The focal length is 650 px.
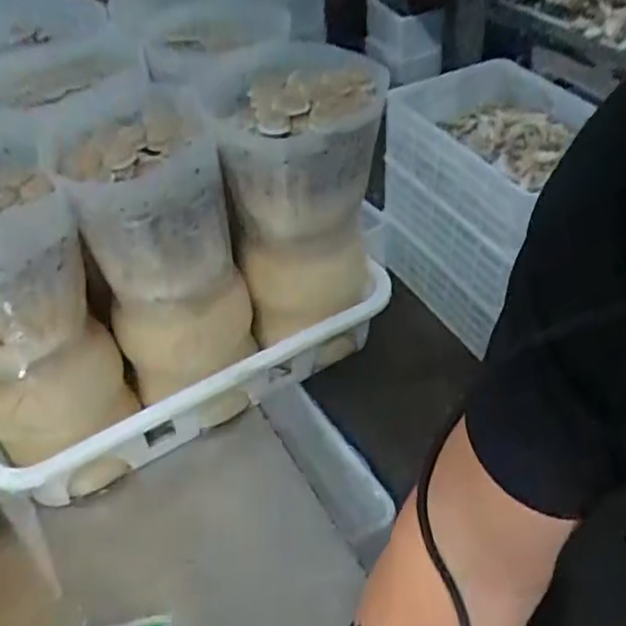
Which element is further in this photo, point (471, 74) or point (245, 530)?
point (471, 74)

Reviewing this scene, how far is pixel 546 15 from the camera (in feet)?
6.126

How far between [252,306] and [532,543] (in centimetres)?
40.7

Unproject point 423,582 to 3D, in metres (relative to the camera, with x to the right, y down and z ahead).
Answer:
(0.058, 0.141, 0.342)

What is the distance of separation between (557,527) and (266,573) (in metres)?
0.345

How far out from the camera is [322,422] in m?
1.302

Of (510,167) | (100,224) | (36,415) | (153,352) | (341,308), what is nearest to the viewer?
(100,224)

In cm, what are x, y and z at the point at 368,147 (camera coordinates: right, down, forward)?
(5.0, -15.1, 59.6)

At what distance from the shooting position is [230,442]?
703 mm

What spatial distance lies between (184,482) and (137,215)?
32.7 centimetres

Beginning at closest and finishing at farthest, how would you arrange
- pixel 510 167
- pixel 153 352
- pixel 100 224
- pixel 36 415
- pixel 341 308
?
1. pixel 100 224
2. pixel 36 415
3. pixel 153 352
4. pixel 341 308
5. pixel 510 167

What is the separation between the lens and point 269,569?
0.583 metres

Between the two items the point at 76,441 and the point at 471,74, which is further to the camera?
the point at 471,74

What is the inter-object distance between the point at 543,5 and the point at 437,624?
1.932 metres

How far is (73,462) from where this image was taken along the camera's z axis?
0.581 m

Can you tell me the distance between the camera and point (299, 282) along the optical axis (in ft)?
2.188

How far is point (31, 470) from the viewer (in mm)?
571

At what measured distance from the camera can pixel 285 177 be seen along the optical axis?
548 millimetres

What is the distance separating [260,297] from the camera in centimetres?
66.7

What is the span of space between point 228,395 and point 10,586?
258mm

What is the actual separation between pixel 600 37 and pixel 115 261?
62.77 inches

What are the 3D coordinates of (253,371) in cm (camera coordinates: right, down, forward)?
(-5.9, 5.8, 64.6)

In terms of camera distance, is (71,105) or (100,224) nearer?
(100,224)
